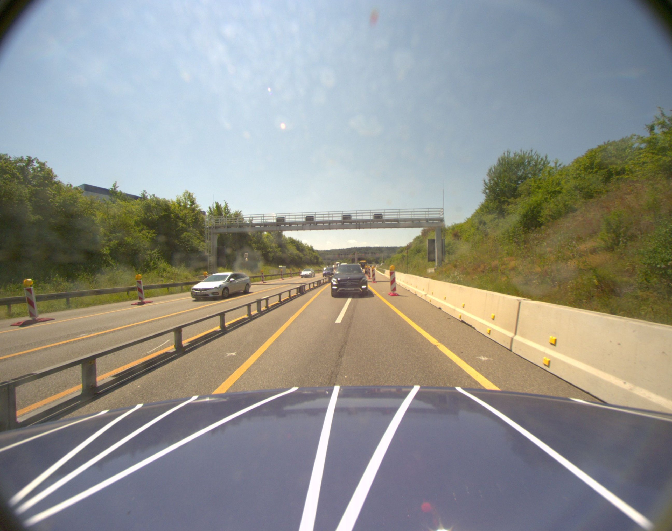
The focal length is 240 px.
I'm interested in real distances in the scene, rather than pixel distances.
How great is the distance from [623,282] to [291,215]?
83.3 feet

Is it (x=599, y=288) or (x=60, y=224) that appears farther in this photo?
(x=60, y=224)

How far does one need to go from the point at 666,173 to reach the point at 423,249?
76.1 feet

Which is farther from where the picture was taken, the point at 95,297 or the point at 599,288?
the point at 95,297

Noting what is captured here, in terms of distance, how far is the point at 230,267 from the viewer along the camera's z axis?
115 feet

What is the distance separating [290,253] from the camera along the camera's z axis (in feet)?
207

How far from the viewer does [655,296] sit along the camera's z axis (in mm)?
5997

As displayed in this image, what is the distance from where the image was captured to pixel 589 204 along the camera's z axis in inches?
564

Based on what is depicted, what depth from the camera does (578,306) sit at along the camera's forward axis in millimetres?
7153

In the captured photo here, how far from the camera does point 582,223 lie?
12508 mm

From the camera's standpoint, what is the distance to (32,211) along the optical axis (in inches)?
580

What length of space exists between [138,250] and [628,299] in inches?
1190

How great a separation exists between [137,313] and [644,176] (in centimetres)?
2660

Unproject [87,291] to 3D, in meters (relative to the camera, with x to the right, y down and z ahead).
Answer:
(-15.23, 1.39, 14.39)

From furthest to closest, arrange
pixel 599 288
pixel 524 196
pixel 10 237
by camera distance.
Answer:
pixel 524 196, pixel 10 237, pixel 599 288

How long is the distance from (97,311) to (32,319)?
1.87m

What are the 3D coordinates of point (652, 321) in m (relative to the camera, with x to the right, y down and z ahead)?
(6.51, 1.10, 4.87)

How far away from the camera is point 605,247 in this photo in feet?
29.6

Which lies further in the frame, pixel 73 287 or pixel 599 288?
pixel 73 287

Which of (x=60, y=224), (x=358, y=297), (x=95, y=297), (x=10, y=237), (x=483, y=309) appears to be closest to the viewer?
(x=483, y=309)

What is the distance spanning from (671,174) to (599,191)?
2.93 metres

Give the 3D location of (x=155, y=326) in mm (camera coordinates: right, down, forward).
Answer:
(-5896, 1875, 7646)

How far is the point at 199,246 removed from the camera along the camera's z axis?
29.7 meters
